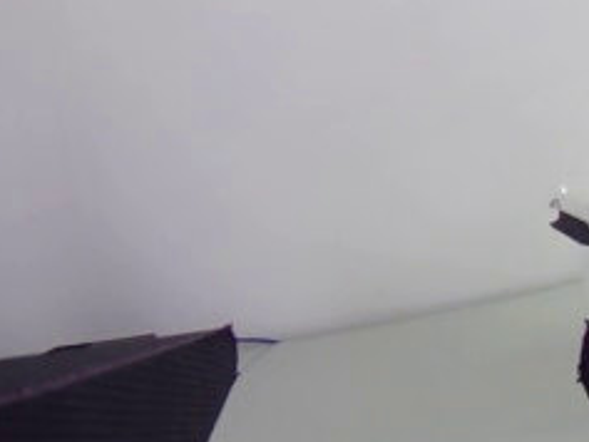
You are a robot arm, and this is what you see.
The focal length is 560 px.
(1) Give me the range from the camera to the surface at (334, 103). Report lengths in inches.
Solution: 31.3 in
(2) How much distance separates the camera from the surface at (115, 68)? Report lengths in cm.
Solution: 87.9 cm
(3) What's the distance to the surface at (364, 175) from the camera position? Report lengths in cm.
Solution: 80.3 cm
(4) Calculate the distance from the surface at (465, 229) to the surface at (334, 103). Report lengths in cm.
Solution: 26.3 cm
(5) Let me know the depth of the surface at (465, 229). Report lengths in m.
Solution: 0.775 m
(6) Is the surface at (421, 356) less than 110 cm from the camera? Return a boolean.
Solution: True
